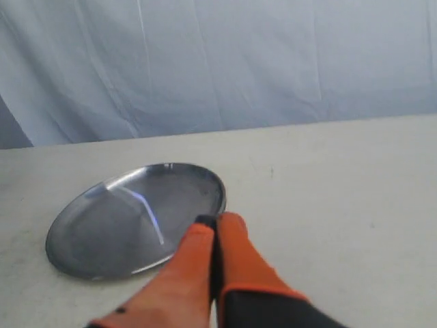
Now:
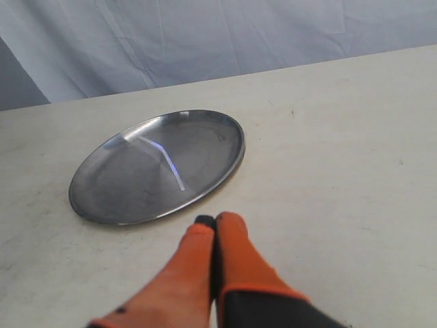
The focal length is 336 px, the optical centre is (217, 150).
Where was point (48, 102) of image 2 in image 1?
[31, 145]
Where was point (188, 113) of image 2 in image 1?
[171, 165]
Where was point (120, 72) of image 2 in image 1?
[106, 121]
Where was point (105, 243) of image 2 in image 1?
[80, 298]
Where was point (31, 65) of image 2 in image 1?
[18, 109]
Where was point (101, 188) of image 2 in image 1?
[79, 238]
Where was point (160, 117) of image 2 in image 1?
[144, 168]
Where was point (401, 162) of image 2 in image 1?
[370, 226]
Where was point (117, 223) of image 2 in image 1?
[94, 277]
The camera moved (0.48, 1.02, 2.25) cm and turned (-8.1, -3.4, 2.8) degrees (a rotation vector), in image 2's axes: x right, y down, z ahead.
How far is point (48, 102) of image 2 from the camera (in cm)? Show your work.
In image 1: (31, 145)
Lens distortion: small
With the camera's turn undone = (31, 145) rotated by (8.1, 3.4, -2.8) degrees = (53, 106)
Parallax in x = 53 - 48 = 5 px, too small to triangulate
Depth ≈ 95.9 cm
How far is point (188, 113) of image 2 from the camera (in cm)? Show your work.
In image 1: (171, 165)
Lens distortion: small
With the camera's turn undone = (171, 165) rotated by (8.1, 3.4, -2.8) degrees = (191, 119)
Parallax in y = 119 - 113 = 6 px, too small to triangulate
Depth ≈ 57.6 cm
